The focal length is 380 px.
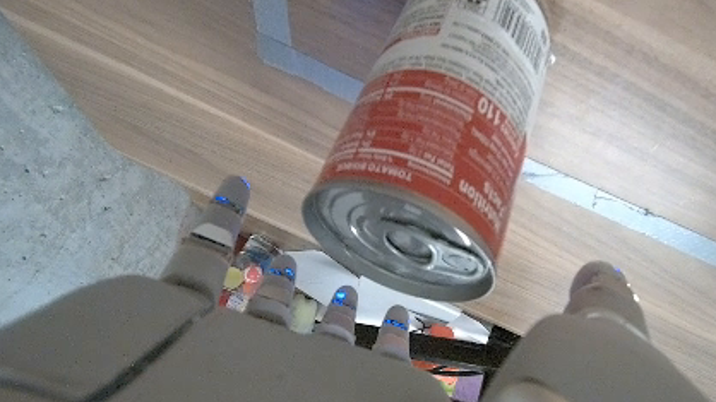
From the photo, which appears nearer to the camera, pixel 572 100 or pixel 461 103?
pixel 461 103

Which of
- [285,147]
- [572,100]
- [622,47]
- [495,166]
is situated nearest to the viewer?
[495,166]

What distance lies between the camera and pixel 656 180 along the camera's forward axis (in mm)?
181

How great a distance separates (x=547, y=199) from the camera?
8.94 inches

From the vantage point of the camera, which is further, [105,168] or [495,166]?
[105,168]

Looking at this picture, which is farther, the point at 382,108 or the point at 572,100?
the point at 572,100

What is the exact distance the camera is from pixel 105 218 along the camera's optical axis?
0.50 m

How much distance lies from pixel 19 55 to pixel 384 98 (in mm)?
384

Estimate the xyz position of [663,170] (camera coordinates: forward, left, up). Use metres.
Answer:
(0.175, -0.153, 0.015)

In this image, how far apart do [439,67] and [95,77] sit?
0.34 metres

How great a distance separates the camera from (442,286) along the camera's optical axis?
13.7 cm

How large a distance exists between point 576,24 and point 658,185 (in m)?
0.10

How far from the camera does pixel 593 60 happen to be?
0.503 ft

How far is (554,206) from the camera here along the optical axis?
229mm

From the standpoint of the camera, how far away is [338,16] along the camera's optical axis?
0.644 feet

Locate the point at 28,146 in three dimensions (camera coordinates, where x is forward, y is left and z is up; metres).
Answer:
(0.392, 0.295, 0.042)

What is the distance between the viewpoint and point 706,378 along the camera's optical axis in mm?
314

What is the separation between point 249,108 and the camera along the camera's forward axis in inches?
11.58

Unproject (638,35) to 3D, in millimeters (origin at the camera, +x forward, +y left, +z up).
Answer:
(138, -106, 58)

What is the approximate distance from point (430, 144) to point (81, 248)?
1.671 ft

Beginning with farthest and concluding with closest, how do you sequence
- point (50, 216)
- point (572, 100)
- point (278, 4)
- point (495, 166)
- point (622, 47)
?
1. point (50, 216)
2. point (278, 4)
3. point (572, 100)
4. point (622, 47)
5. point (495, 166)

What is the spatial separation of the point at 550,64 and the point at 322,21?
0.365 feet
